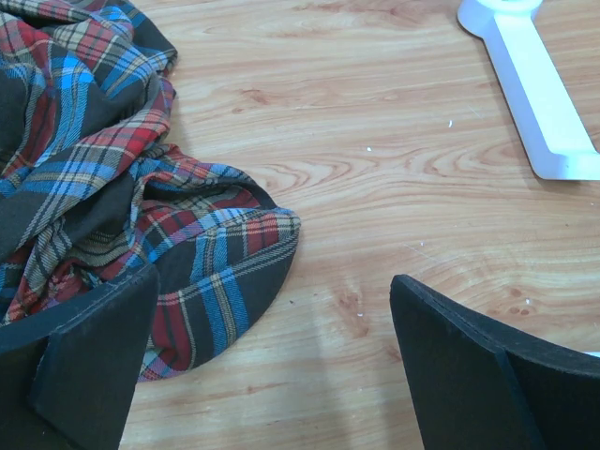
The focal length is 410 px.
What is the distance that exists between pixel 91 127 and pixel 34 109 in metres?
0.04

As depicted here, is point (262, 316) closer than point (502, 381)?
No

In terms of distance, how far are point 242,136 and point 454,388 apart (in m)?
0.23

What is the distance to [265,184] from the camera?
0.882 ft

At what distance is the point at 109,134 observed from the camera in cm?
20.9

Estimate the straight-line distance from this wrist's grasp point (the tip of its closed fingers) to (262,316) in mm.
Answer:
80

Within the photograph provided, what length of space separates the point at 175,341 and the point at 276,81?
8.58 inches

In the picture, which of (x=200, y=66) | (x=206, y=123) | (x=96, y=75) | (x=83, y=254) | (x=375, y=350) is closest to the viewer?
(x=83, y=254)

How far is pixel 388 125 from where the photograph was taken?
296 mm

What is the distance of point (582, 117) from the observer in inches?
11.79

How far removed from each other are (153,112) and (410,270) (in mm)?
175

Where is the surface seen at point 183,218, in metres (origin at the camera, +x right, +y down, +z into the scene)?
(-0.064, -0.003, 0.218)

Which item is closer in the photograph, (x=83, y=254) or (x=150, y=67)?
(x=83, y=254)

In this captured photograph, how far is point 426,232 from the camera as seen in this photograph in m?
0.25

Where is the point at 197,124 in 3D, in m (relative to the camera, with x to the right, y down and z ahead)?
(-0.077, -0.075, 0.297)

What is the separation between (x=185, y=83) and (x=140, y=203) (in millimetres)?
153

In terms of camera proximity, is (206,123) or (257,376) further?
(206,123)

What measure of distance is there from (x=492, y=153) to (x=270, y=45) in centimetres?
19.8

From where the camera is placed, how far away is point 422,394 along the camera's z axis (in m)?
0.12

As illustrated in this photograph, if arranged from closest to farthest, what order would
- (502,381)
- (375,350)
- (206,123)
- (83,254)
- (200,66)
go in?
(502,381) → (83,254) → (375,350) → (206,123) → (200,66)

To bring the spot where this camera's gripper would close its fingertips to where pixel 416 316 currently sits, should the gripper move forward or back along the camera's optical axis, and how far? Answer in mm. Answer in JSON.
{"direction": "back", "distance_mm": 24}

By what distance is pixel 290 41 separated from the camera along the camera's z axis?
0.35m

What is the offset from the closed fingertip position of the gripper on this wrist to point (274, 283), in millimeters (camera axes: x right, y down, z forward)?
(-5, 12, 69)

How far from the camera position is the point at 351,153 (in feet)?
0.93

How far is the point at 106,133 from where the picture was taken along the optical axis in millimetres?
209

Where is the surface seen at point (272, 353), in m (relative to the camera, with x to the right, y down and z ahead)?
(-0.015, 0.068, 0.212)

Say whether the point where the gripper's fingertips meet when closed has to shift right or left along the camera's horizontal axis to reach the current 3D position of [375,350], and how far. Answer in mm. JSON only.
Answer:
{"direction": "right", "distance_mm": 49}
